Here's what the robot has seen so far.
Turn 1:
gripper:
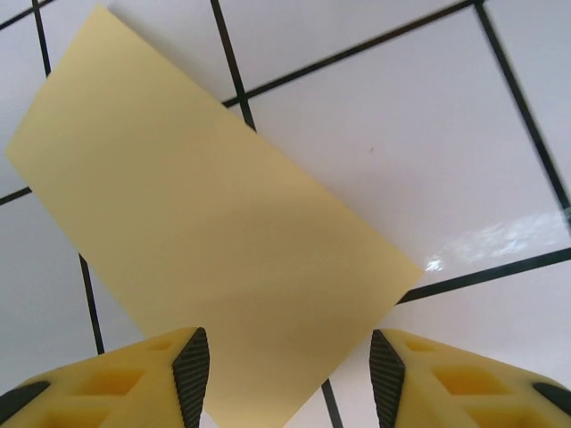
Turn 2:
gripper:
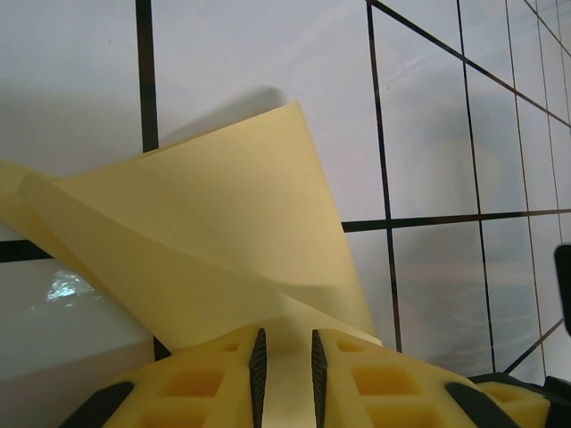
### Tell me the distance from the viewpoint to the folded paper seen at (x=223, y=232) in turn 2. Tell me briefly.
The folded paper seen at (x=223, y=232) in turn 2 lies at roughly 3.7 inches from the camera.

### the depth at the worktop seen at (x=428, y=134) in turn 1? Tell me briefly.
Along the camera's viewing axis, the worktop seen at (x=428, y=134) in turn 1 is 5.3 inches out.

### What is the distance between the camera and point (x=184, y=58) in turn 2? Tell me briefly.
Seen from the camera, point (x=184, y=58) in turn 2 lies at a depth of 3.7 inches.

